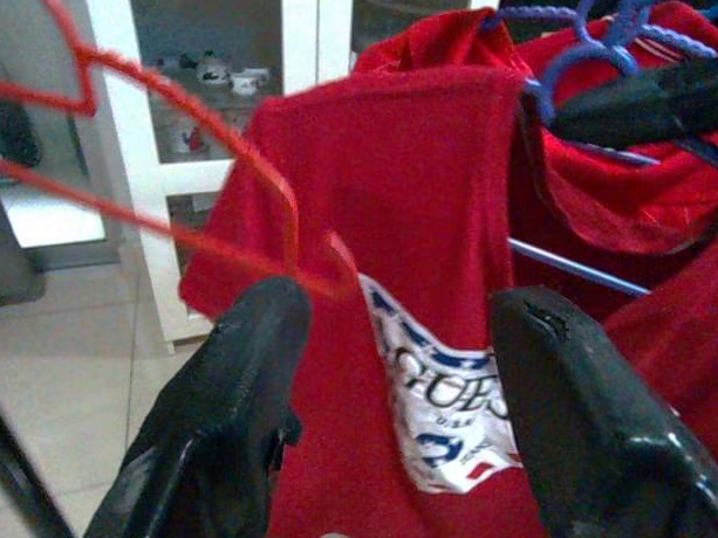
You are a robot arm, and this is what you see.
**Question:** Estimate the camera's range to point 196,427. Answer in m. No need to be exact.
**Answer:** 0.06 m

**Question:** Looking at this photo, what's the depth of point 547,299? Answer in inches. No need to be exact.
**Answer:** 3 in

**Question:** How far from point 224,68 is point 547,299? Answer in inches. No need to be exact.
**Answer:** 38 in

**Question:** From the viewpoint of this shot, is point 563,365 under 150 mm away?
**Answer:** yes

